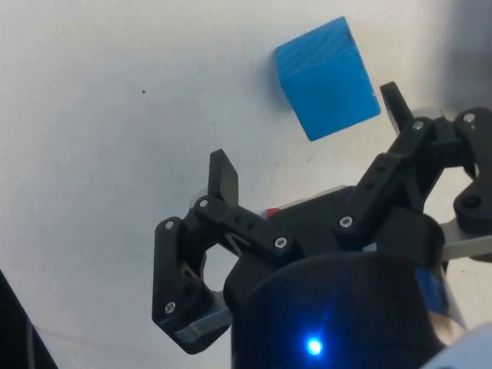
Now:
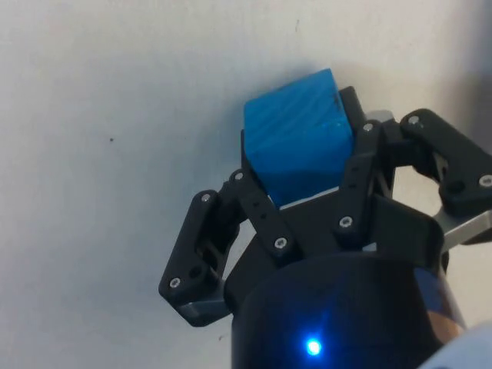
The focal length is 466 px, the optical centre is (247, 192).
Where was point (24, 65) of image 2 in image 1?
[73, 23]
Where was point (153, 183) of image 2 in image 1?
[177, 132]
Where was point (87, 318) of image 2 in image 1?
[112, 261]
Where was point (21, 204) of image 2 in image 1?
[62, 150]
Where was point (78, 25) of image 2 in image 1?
out of view
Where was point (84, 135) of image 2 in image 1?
[121, 87]
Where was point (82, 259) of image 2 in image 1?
[112, 203]
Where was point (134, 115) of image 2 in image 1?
[164, 70]
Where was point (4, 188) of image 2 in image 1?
[49, 135]
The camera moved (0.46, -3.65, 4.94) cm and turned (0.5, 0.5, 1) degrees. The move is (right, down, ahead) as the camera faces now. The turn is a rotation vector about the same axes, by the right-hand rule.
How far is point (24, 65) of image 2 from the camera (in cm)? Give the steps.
In image 1: (73, 23)
Lens distortion: small
Corrected for the turn = (73, 23) rotated by (-0.5, -0.5, -1) degrees = (66, 30)
Shift in x = 66 - 24 = 42 px
Pixels from centre = 66 - 247 = -181 px
Depth = (focal length × move right - pixels from centre × move ahead) / shift = (466 × 0.46 - (-181) × 4.94) / 42 = (214.36 - (-894.14)) / 42 = 1108.5 / 42 = 26.4 cm
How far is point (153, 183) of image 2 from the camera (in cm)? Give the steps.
In image 1: (177, 132)
Lens distortion: small
Corrected for the turn = (177, 132) rotated by (-0.5, -0.5, -1) degrees = (172, 137)
Shift in y = 137 - 183 = -46 px
Pixels from centre = 137 - 192 = -55 px
Depth = (focal length × move down - pixels from centre × move ahead) / shift = (466 × (-3.65) - (-55) × 4.94) / (-46) = (-1700.9 - (-271.7)) / (-46) = -1429.2 / (-46) = 31.1 cm
